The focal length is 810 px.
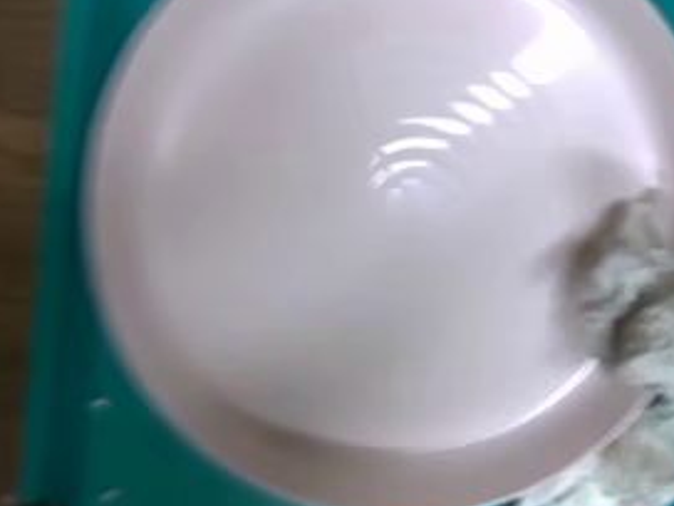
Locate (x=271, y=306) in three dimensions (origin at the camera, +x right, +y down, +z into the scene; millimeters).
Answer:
(-19, 16, 254)

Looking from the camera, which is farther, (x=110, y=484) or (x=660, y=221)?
(x=110, y=484)

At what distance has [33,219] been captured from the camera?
25.8 centimetres

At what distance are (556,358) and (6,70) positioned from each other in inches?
7.43

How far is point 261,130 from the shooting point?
0.809 feet

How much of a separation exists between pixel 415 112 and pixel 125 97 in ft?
0.27

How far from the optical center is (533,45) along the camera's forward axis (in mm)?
239

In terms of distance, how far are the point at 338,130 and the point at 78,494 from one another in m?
0.14

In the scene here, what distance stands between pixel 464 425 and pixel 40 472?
130 mm

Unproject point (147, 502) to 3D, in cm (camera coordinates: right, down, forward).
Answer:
(-5.9, 8.0, 27.0)

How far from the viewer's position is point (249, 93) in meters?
0.24

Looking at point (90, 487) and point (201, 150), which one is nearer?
point (201, 150)

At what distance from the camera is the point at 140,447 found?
26.7 cm

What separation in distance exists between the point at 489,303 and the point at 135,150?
0.12 meters

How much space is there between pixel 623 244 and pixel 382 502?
110 mm

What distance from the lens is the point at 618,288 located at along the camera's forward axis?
230 millimetres

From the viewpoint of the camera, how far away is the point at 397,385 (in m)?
0.26

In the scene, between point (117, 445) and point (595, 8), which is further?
point (117, 445)

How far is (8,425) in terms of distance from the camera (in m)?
0.27

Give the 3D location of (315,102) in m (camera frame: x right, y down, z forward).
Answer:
(-0.005, -0.045, 0.246)

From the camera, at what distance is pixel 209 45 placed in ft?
0.78
